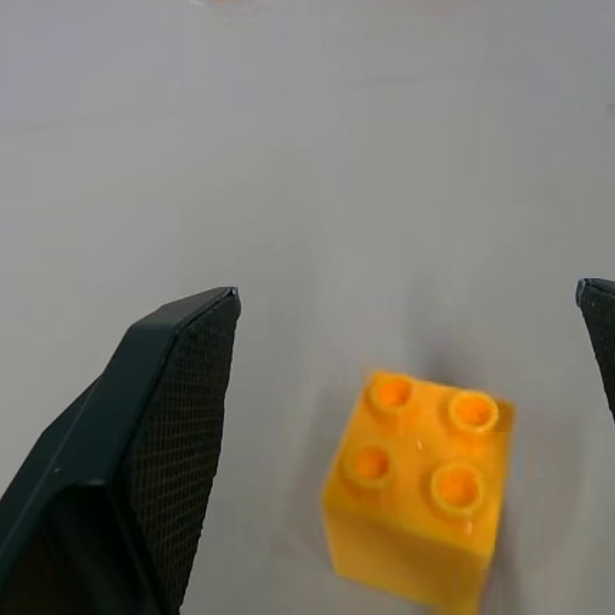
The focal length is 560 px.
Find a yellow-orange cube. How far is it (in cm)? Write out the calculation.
Position in the image: (421, 508)
Edges: (328, 474), (499, 512)
Span in the image = √((499 − 328)² + (512 − 474)²) = 175 px
Physical span ≈ 3.6 cm
Distance = focal length × physical span / span in the image = 560 × 3.6 / 175 = 11.5 cm
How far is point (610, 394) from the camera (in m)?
0.093
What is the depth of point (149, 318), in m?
0.078
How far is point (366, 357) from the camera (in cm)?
17.8
